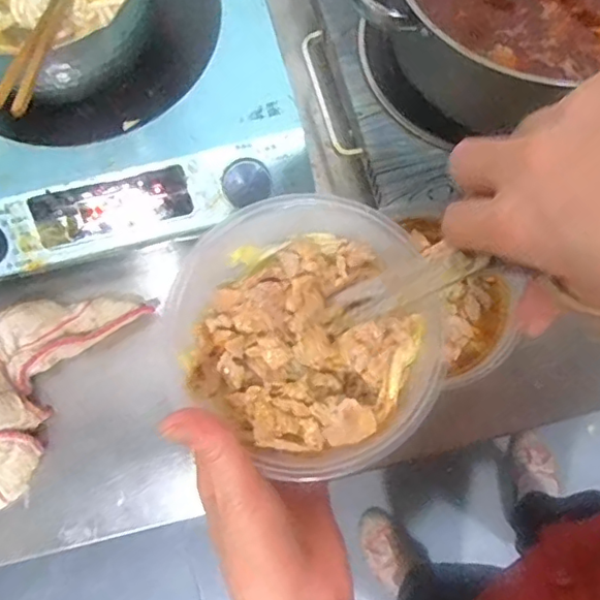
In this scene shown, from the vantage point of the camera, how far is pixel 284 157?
497 mm

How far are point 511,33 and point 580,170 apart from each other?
295mm

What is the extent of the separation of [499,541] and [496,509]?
59mm

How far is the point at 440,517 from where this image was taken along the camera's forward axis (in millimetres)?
1192

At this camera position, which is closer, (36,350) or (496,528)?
(36,350)

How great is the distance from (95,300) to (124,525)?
0.185m

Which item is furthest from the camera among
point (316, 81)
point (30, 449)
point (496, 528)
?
point (496, 528)

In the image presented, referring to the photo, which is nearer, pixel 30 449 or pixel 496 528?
pixel 30 449

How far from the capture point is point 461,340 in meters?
0.446

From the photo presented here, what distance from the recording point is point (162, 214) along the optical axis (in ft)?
1.645

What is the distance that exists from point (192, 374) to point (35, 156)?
294mm

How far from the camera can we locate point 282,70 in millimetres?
505

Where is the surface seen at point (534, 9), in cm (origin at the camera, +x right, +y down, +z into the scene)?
(17.6, -21.7, 44.9)

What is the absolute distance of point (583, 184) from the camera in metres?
0.198

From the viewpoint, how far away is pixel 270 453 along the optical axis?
0.983ft

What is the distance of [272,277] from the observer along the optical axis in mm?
324

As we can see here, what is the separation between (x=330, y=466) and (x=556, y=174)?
17.6 cm

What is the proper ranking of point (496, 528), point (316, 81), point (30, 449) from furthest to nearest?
point (496, 528)
point (316, 81)
point (30, 449)

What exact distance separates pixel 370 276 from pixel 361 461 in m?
0.097

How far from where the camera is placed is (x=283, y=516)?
0.285 metres

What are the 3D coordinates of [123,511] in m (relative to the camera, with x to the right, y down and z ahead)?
(-0.140, 0.168, 0.478)

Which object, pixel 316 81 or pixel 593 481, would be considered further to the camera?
pixel 593 481

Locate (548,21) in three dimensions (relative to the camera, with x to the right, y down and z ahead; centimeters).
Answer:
(18.5, -20.8, 44.7)
